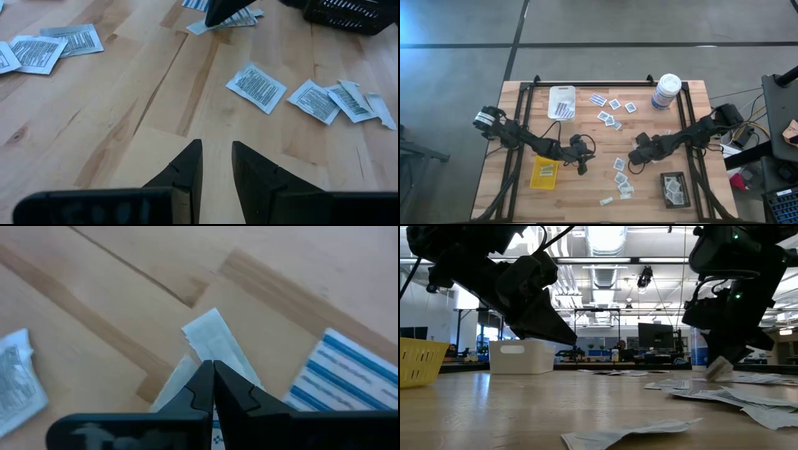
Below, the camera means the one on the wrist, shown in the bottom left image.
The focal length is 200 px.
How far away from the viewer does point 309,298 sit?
0.345 feet

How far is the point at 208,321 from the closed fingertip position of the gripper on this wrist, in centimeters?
2.8

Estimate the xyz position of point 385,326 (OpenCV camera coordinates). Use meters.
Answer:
(0.094, -0.005, 0.100)

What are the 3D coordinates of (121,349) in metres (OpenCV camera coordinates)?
(-0.043, 0.006, 0.114)

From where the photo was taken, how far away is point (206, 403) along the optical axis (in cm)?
6.3

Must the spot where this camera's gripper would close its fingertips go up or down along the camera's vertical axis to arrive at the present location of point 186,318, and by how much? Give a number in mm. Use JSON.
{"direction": "up", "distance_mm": 29}

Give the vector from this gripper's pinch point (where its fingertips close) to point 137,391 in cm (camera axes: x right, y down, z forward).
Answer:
(-4.3, 1.1, 0.2)

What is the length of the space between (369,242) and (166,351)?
12.0 cm

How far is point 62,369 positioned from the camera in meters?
0.116

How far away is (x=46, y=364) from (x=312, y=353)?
148mm

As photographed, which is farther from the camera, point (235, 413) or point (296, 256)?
point (296, 256)

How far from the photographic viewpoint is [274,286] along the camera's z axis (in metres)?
0.107

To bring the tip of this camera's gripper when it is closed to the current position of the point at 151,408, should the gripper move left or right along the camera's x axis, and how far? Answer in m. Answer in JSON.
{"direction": "left", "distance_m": 0.036}

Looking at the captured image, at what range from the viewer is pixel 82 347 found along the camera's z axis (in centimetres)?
11.6

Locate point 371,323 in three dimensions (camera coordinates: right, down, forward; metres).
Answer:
(0.087, -0.007, 0.101)

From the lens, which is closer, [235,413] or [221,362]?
[235,413]

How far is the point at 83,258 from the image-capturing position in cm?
12.0

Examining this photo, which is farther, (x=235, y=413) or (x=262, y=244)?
(x=262, y=244)

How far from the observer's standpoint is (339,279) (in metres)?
0.104

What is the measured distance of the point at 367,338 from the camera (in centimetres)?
10.1

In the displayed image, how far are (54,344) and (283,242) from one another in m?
0.142

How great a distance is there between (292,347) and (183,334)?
0.186 feet

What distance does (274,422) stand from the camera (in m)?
0.044

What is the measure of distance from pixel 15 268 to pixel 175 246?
10.1cm

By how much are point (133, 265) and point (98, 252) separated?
0.078 ft
